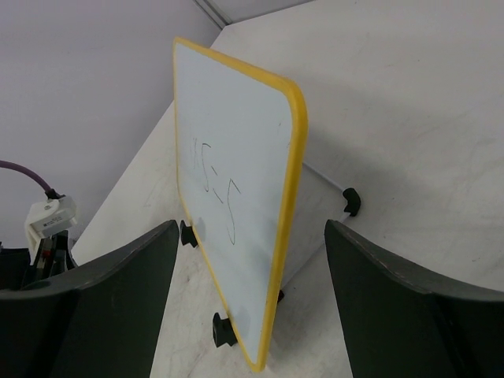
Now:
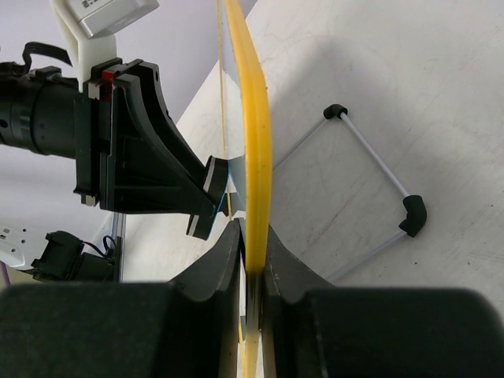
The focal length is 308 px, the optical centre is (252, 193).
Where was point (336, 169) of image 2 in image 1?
hidden
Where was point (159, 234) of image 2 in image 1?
hidden
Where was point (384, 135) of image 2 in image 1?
[323, 153]
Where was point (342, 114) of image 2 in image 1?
hidden
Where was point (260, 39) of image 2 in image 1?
hidden
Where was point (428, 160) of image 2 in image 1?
[356, 165]
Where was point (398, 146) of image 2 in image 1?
[334, 159]
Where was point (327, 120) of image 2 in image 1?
hidden
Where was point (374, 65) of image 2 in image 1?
hidden
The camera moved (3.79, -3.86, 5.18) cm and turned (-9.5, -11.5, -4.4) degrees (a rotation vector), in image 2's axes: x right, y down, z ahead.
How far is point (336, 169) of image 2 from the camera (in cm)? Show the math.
In image 1: hidden, so can't triangulate
Depth ≈ 25.5 cm
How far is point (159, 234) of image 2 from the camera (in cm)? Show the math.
In image 1: hidden, so can't triangulate
Depth ≈ 51.9 cm
